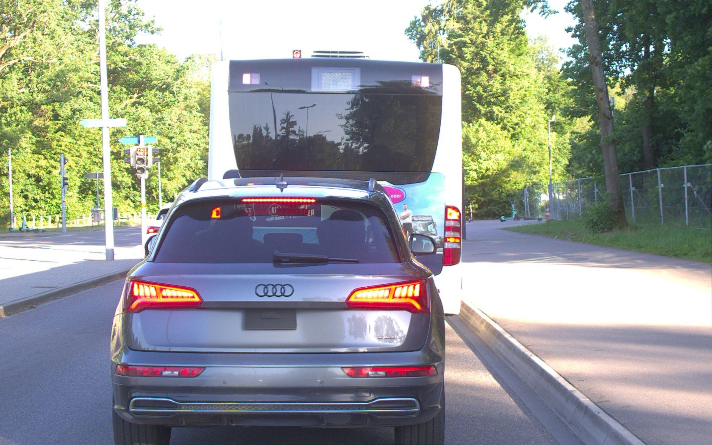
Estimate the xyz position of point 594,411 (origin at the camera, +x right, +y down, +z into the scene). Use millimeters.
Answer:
(1570, 1251, 8276)

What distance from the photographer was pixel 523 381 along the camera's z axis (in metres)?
10.9

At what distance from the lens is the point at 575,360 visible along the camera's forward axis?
35.2ft

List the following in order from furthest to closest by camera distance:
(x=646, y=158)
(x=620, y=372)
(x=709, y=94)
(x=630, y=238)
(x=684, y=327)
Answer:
(x=646, y=158) > (x=709, y=94) > (x=630, y=238) > (x=684, y=327) > (x=620, y=372)

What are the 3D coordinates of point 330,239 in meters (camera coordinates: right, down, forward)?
(-0.12, 0.11, 6.80)

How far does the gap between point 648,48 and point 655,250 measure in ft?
65.9

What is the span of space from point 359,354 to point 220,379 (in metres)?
0.72

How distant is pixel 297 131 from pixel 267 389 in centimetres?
611

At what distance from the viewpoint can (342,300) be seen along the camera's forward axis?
6564mm

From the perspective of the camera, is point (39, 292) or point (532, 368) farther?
point (39, 292)

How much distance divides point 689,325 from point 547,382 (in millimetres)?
3630

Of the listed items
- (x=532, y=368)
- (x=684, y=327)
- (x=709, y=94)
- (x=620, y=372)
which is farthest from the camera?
(x=709, y=94)

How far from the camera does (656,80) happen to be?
46.2 meters

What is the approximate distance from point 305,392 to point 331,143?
6.03 meters

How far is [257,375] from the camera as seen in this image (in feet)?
21.3

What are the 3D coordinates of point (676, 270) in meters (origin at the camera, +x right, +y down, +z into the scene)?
(5.56, 0.89, 21.92)

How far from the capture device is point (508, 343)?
1274 centimetres

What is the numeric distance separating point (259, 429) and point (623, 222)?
110 feet

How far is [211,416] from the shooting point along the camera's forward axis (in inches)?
255

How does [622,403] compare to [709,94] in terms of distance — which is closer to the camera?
[622,403]

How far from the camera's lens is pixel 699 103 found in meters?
42.2

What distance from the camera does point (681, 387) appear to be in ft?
29.8

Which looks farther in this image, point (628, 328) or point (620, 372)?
point (628, 328)
